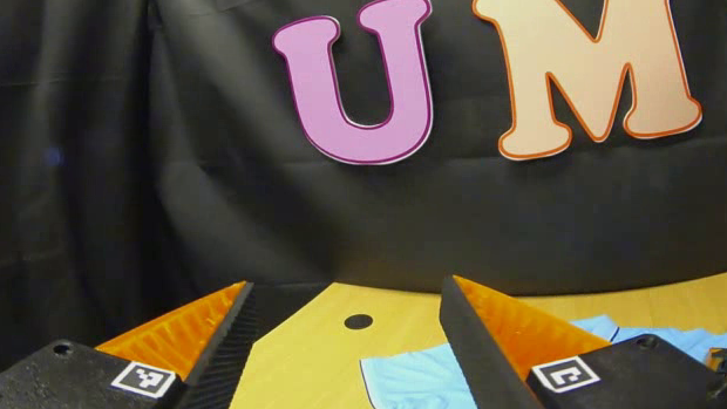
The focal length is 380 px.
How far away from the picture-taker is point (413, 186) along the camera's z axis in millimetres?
610

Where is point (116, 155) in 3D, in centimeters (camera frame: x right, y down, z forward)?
(-59.0, -10.3, 75.4)

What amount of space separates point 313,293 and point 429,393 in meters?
0.421

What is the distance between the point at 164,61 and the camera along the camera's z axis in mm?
750

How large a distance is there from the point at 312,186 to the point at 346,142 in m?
0.126

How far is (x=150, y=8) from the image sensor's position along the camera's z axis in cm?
73.6

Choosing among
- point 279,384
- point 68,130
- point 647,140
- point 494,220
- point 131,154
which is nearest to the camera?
point 647,140

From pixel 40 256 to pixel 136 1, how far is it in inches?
30.36

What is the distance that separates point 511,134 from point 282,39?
17.13 inches

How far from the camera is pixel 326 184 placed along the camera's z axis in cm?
67.2

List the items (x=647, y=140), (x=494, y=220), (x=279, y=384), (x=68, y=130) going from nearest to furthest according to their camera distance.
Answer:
1. (x=647, y=140)
2. (x=279, y=384)
3. (x=494, y=220)
4. (x=68, y=130)

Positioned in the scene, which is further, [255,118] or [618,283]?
[255,118]

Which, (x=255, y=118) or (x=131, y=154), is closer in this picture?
(x=255, y=118)

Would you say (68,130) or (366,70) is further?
(68,130)

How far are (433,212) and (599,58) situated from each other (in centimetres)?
38.0

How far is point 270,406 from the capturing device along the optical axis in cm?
46.3

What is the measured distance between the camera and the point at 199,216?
827 millimetres

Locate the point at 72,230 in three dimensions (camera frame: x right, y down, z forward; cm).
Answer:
(-66.7, 11.3, 68.4)

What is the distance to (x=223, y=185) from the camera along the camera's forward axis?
0.787 meters

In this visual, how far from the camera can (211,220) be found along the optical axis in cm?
82.2

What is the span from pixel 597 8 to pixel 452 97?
10.87 inches

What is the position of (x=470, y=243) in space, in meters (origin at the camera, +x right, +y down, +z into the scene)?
(0.180, 0.080, 0.619)

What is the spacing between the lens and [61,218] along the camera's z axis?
2.165 feet
